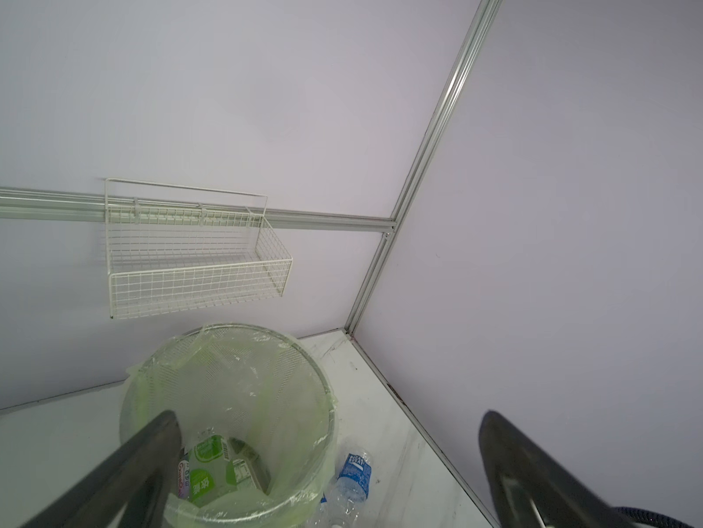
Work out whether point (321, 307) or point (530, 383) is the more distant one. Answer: point (321, 307)
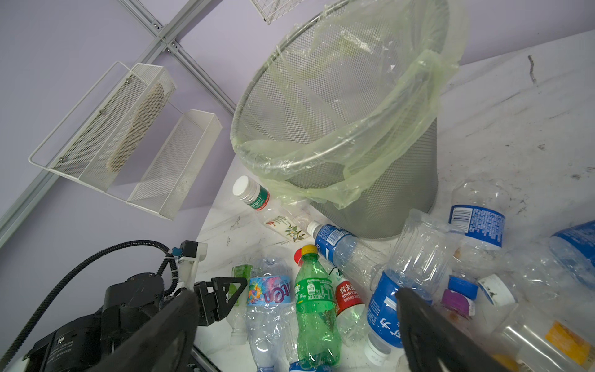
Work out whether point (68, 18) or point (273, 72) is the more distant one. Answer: point (68, 18)
